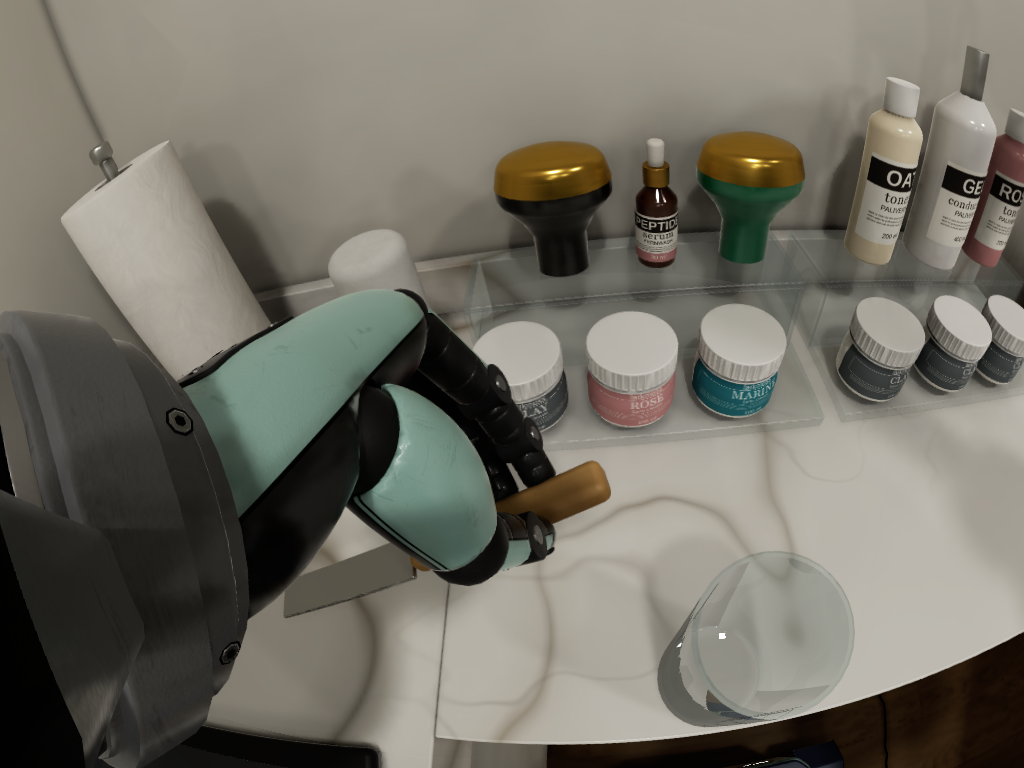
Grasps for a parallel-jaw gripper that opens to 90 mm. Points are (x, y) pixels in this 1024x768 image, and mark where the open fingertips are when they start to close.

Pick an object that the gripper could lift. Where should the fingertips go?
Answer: [[836, 326], [920, 375]]

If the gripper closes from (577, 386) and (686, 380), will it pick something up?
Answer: Yes

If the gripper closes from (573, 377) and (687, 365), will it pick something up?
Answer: Yes

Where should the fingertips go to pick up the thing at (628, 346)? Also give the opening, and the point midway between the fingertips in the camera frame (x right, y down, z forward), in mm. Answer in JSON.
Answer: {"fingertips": [[574, 370], [688, 372]], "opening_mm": 88, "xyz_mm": [90, -10, 354]}

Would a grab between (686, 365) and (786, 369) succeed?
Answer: Yes

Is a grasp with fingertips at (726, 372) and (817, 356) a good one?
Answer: No

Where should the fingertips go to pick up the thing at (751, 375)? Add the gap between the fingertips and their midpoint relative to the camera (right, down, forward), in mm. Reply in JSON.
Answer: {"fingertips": [[683, 349], [790, 377]], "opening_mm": 88, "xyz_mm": [173, -16, 340]}

